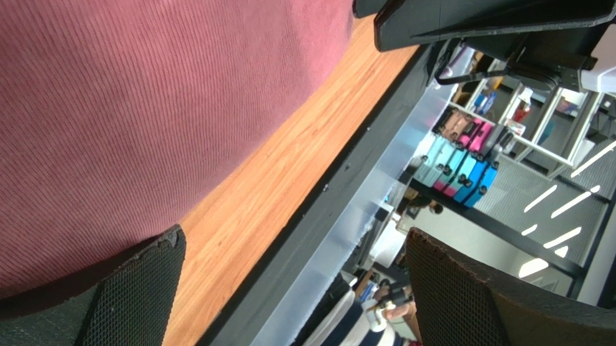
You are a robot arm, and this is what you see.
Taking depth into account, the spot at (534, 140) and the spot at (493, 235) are one hundred nine centimetres apart.
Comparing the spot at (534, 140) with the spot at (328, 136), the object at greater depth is the spot at (534, 140).
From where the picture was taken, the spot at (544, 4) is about fourteen centimetres away.
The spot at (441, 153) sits four hundred ten centimetres from the camera.
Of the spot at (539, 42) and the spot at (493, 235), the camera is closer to the spot at (539, 42).
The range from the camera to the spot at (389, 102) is thirty-seven centimetres.
